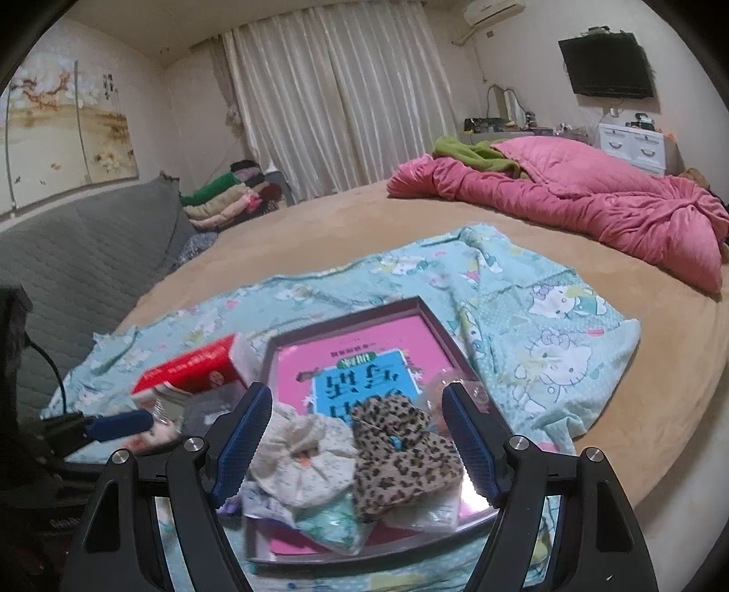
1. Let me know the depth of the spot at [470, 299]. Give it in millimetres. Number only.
381
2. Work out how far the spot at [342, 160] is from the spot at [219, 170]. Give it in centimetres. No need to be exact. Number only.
126
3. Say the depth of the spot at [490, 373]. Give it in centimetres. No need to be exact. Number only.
26
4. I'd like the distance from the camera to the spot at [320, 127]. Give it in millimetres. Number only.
2334
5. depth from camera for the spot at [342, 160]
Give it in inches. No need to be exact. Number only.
101
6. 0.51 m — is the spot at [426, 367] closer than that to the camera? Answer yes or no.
yes
